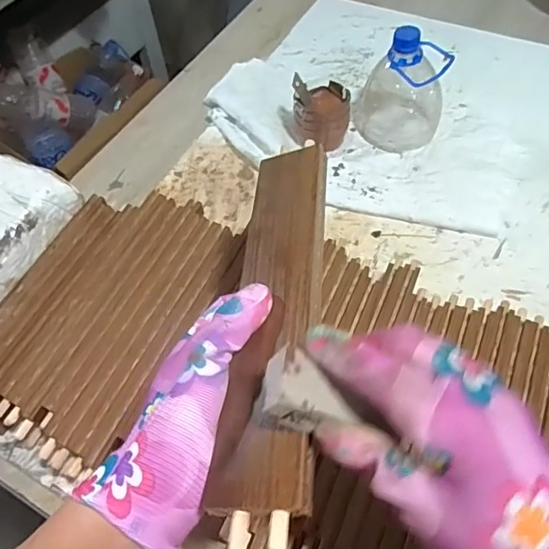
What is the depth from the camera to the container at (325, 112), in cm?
64.2
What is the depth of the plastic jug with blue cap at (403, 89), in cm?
61.5
